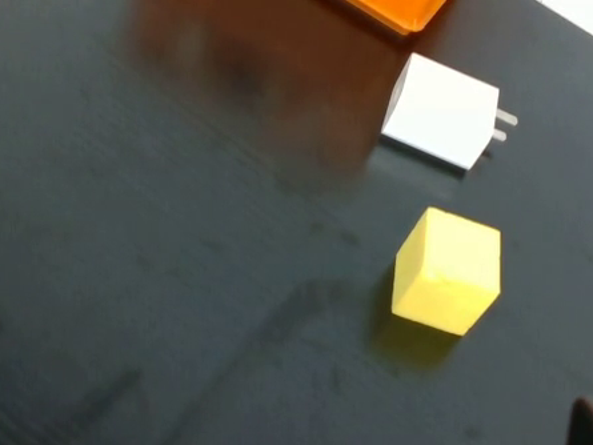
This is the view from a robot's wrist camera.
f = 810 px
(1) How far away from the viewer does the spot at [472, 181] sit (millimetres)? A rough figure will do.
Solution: ~435 millimetres
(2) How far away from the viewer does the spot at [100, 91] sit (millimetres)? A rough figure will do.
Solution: ~386 millimetres
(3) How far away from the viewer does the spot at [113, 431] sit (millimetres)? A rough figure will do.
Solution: ~287 millimetres
